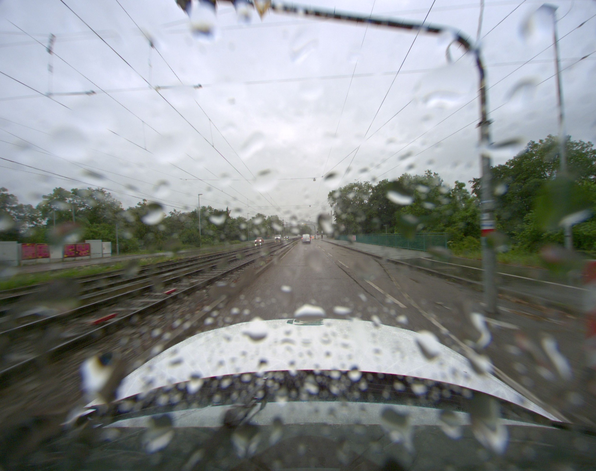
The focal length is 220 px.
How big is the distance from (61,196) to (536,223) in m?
72.8

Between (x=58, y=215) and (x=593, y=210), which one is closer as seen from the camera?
(x=593, y=210)

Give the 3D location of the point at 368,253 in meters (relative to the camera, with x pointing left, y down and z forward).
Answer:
(-5.19, 1.53, 17.53)

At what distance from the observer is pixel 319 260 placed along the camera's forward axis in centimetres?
1370

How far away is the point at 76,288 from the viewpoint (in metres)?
7.66

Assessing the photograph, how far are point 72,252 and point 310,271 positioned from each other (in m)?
20.7

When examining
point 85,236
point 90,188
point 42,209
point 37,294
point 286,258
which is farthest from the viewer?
point 90,188

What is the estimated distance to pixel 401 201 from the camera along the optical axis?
52.0m

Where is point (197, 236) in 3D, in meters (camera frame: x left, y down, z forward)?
(16.47, 0.45, 35.06)

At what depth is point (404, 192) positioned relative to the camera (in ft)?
175

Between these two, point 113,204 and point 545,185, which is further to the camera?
point 113,204

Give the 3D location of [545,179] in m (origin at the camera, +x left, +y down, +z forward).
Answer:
(-42.23, -9.35, 38.62)

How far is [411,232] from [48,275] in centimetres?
2020

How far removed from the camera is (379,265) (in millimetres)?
11274

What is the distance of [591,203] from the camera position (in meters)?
25.0

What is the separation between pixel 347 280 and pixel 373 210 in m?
58.3

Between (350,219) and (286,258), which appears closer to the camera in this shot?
(286,258)

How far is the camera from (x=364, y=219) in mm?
60345

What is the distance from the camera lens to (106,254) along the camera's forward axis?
21.0 metres

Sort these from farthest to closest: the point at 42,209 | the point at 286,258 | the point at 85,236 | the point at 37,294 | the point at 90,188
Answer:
the point at 90,188
the point at 42,209
the point at 85,236
the point at 286,258
the point at 37,294

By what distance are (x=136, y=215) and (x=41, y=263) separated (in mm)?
26068

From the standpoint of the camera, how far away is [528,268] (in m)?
8.42

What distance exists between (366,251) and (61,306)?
17.2m
